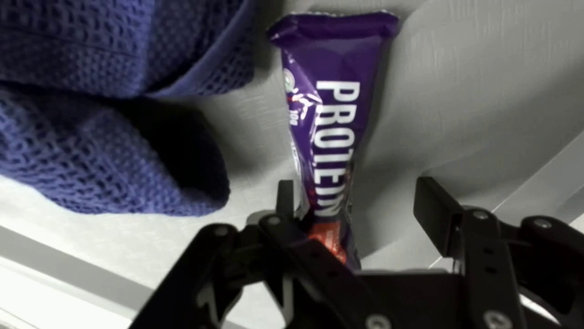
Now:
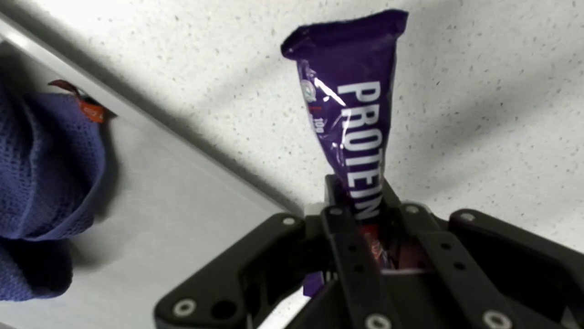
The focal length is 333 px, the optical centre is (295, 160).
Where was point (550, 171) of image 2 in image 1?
out of view
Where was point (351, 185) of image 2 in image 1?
moved
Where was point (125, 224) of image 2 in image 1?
hidden
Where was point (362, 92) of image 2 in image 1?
moved
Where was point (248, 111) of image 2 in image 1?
out of view
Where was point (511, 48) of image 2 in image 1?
out of view
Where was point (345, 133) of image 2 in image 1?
moved
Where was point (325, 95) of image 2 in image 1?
moved
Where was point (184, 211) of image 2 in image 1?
[415, 30]
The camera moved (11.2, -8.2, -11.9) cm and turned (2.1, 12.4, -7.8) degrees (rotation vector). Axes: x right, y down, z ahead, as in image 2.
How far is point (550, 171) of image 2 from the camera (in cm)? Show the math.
Match in image 1: out of view, so can't triangulate
Depth ≈ 25.1 cm
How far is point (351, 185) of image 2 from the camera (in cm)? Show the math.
Match in image 1: it moved, so can't triangulate
Depth ≈ 13.4 cm
